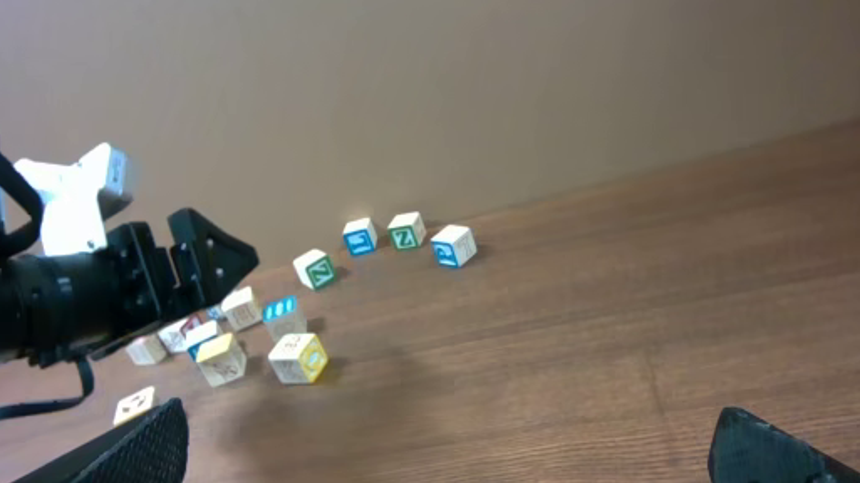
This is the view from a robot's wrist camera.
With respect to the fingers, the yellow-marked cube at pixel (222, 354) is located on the left.
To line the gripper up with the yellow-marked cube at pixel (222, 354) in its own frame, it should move 19.4 centimetres to the left and 21.2 centimetres down.
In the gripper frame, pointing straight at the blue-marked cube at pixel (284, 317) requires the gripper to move down.
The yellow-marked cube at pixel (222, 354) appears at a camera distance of 45.8 centimetres.
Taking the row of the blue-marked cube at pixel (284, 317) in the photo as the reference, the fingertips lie below it.
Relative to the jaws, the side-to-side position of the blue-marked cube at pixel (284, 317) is 15.1 centimetres to the left.
